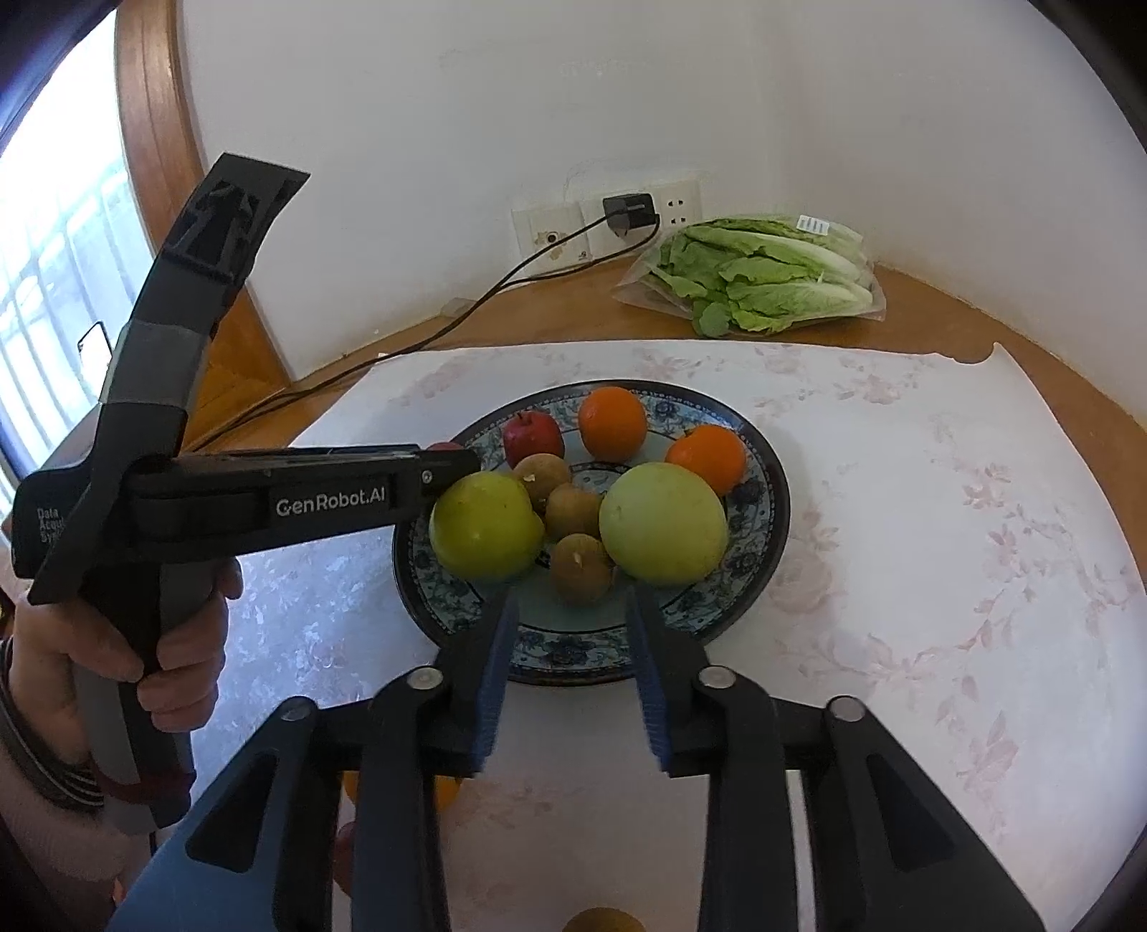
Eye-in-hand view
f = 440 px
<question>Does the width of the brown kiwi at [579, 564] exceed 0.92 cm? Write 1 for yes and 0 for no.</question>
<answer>1</answer>
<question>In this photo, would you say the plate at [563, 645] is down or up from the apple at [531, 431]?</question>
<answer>down</answer>
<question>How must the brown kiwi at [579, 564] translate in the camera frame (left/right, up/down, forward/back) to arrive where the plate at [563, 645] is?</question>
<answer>left: 0.6 cm, then down: 2.9 cm, then back: 0.5 cm</answer>
